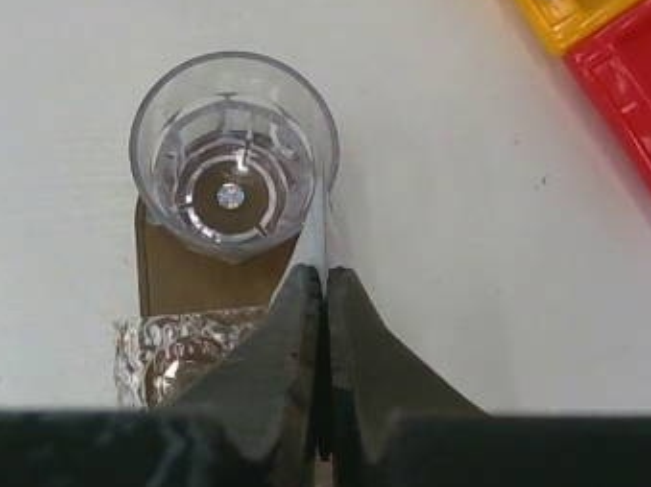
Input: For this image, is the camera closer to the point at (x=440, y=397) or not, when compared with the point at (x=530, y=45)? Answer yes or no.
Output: Yes.
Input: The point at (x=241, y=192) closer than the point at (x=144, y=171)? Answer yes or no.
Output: No.
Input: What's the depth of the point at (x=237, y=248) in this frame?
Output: Approximately 13.9 inches.
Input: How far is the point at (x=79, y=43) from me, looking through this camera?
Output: Approximately 16.3 inches.
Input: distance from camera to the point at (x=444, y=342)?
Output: Approximately 16.3 inches.
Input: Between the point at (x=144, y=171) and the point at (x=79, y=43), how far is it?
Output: Approximately 6.0 inches.
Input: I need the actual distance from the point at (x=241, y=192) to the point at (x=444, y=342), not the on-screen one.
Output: Approximately 5.5 inches.
